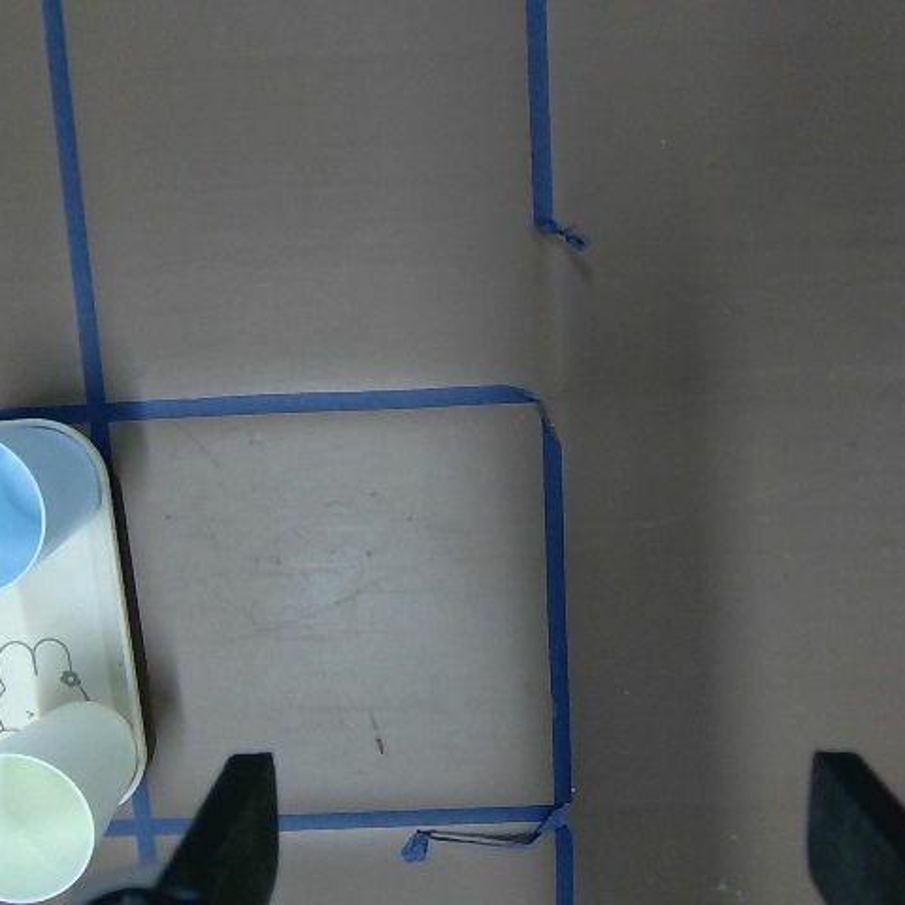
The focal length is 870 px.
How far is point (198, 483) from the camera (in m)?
0.472
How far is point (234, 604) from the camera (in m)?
0.483
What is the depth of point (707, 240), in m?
0.448
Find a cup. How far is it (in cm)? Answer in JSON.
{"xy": [23, 811], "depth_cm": 46.8}
